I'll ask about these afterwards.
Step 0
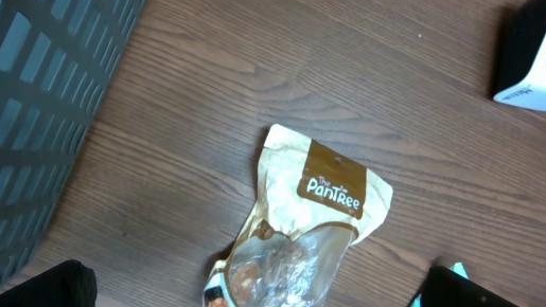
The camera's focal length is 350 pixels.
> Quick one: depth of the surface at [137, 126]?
Around 354 millimeters
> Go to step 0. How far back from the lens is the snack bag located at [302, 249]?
Around 335 millimeters
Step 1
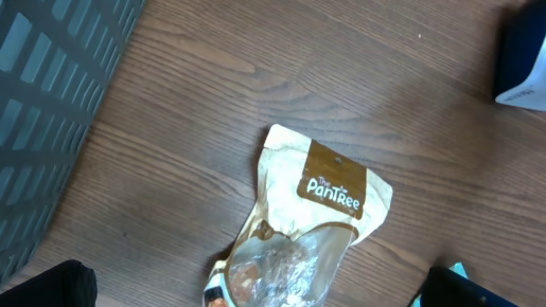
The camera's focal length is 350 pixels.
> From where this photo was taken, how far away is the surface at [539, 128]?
Around 439 millimeters
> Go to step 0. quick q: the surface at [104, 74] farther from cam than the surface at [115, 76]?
No
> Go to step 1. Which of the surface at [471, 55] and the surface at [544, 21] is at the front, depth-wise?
The surface at [544, 21]
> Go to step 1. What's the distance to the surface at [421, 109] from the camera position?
Around 413 millimeters
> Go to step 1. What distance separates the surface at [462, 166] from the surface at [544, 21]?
Around 170 millimeters
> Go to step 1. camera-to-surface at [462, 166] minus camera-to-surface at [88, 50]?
Around 173 millimeters
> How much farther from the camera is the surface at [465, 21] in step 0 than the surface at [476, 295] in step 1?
353 millimeters
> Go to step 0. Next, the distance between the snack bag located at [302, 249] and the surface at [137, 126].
Around 211 millimeters
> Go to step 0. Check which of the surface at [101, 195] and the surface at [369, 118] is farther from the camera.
The surface at [369, 118]
